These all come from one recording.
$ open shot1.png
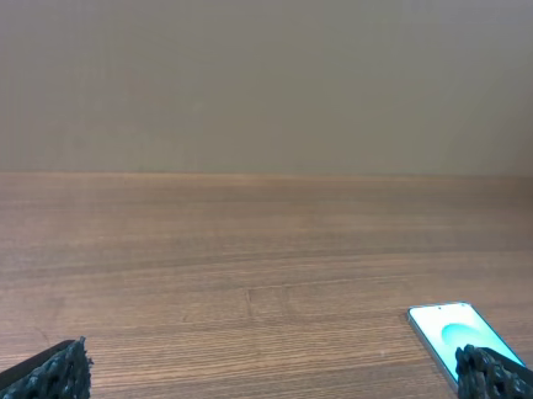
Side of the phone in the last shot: right.
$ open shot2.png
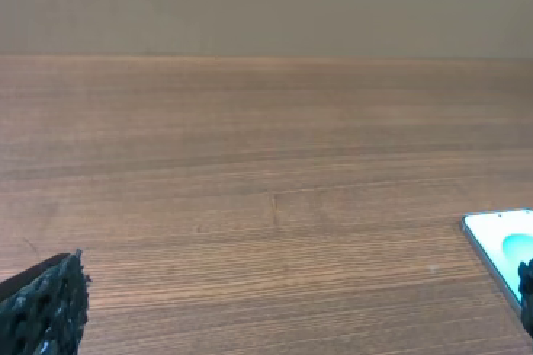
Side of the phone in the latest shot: right.
